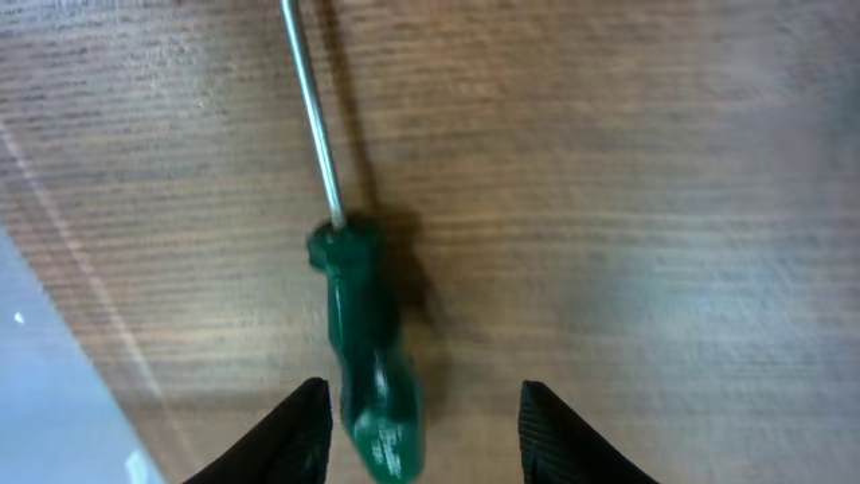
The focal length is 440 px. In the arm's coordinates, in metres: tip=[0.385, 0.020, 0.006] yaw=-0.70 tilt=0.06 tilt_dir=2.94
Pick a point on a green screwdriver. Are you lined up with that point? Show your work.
Green screwdriver: pixel (380, 391)
Going straight down, the gripper lands at: (429, 344)
Offset right in the picture: about -0.010 m
Offset up in the picture: about 0.001 m
Picture right, in the arm's axes = (cos(yaw), sin(yaw)) = (cos(-0.70), sin(-0.70)) = (0.765, -0.644)
Picture up, in the arm's axes = (-sin(yaw), cos(yaw)) = (0.644, 0.765)
Move = offset right * picture right + offset up * picture up = -0.010 * (0.765, -0.644) + 0.001 * (0.644, 0.765) = (-0.007, 0.007) m
Target = tip + move = (0.385, 0.020) + (-0.007, 0.007) = (0.378, 0.027) m
Distance to move = sqrt((-0.007)^2 + 0.007^2) = 0.010 m
Lined up (within 0.02 m)? 0.010 < 0.02, so yes
